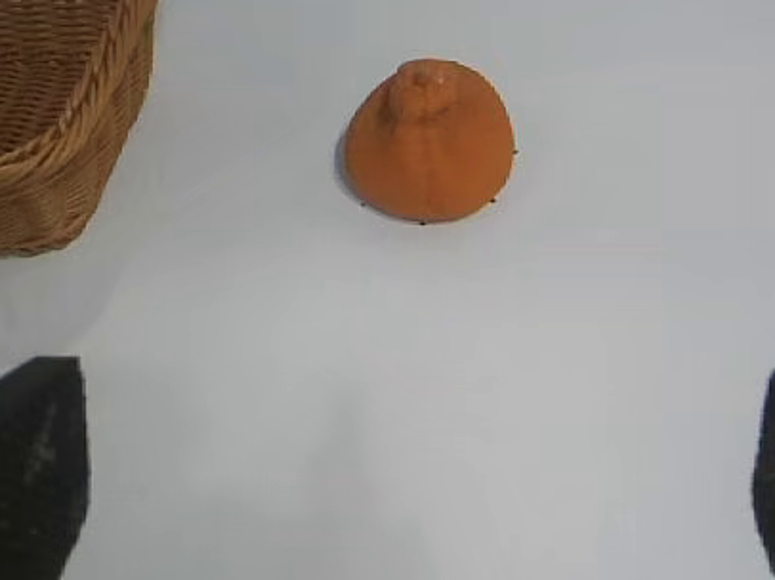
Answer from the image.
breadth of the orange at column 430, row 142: 8.2 cm
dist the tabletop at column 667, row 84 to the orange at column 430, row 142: 15.1 cm
